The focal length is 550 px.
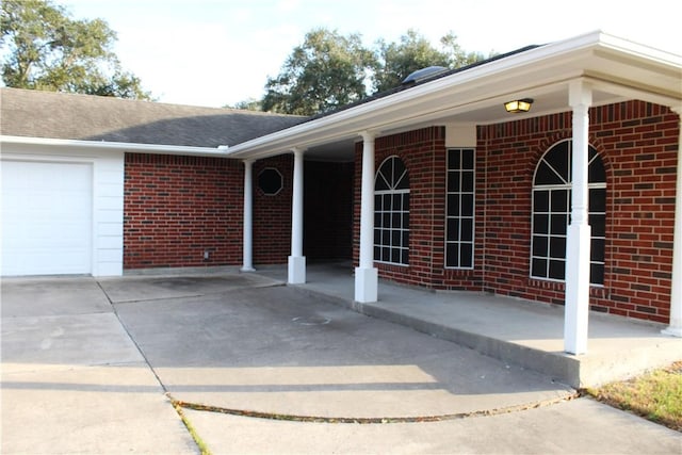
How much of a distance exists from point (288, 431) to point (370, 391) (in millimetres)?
1015

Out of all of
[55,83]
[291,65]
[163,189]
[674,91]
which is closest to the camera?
[674,91]

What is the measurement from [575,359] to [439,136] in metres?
4.90

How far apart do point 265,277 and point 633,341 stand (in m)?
7.46

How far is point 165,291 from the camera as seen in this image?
9711mm

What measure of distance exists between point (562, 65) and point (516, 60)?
39cm

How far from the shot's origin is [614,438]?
3816 millimetres

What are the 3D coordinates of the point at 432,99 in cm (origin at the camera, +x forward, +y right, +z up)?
(621, 103, 145)

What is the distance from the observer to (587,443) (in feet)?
12.2

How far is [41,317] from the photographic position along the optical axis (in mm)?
7402

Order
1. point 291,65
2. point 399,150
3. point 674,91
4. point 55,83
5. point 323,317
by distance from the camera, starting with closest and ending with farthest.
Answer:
point 674,91, point 323,317, point 399,150, point 55,83, point 291,65

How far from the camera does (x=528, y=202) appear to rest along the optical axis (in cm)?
803

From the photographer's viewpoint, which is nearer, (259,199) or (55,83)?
(259,199)

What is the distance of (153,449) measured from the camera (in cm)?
348

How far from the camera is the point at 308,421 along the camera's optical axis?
4.02 meters

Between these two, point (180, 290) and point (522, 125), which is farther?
point (180, 290)

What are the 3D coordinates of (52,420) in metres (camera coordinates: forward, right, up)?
(3.92, -2.06, -1.38)

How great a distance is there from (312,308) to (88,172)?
6.18 metres

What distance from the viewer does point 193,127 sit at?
13297 mm

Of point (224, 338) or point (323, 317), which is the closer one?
point (224, 338)

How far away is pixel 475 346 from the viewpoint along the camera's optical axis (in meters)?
5.84

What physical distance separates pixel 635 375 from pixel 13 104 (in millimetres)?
12700

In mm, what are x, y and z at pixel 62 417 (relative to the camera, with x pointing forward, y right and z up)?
(3984, -2027, -1380)
